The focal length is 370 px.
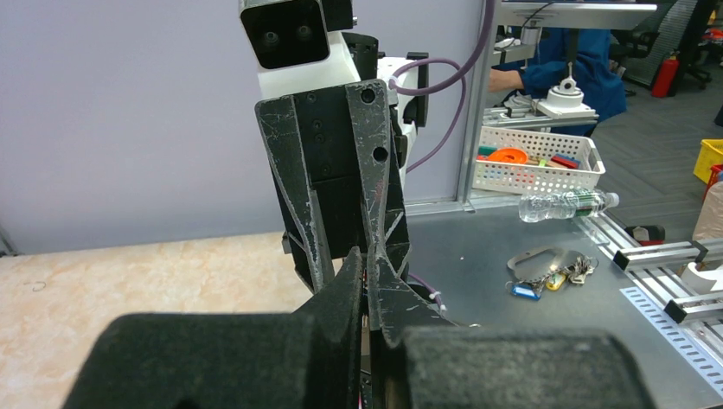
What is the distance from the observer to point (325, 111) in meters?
0.207

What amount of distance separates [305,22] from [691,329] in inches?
28.51

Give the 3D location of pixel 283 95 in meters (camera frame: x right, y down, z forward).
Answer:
(-0.044, -0.062, 0.213)

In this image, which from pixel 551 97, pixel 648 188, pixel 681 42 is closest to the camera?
pixel 551 97

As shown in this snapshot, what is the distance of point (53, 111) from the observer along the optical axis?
0.684 m

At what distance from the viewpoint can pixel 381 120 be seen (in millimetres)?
196

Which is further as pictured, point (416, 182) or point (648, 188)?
point (648, 188)

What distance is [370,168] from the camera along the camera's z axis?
190 mm

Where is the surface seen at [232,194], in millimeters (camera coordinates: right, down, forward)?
(-280, -21, 814)

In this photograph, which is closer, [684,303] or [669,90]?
[684,303]

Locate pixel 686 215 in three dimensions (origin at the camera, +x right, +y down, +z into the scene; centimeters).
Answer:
(188.4, 6.5, 211.1)

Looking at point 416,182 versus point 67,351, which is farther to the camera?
point 416,182

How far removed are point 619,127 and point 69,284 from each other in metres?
3.863

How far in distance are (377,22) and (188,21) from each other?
0.329m

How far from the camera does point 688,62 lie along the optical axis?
3.670 metres

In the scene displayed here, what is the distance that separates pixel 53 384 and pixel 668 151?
12.007 ft

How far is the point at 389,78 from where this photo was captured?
46.8cm

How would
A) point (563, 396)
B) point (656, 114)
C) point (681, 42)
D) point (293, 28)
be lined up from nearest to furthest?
point (563, 396)
point (293, 28)
point (656, 114)
point (681, 42)

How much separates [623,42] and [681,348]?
14.381 ft

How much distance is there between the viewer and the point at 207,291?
668 millimetres

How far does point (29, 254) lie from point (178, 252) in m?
0.372

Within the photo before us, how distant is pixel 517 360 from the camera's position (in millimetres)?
36

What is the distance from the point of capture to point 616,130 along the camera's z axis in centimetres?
316.7
